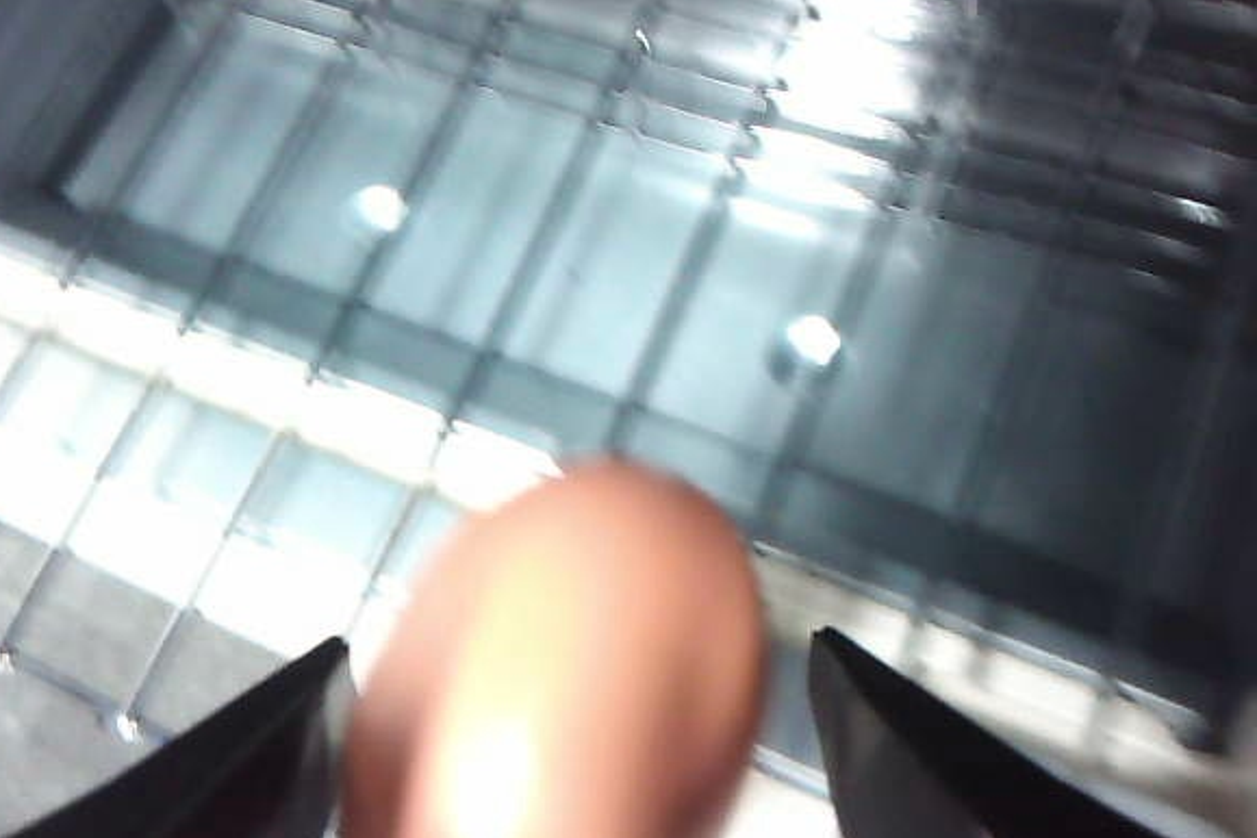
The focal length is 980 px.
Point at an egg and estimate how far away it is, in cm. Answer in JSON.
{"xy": [554, 719], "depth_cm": 9.6}
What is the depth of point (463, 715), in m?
0.097
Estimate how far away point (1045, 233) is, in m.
0.218
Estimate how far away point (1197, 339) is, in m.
0.207
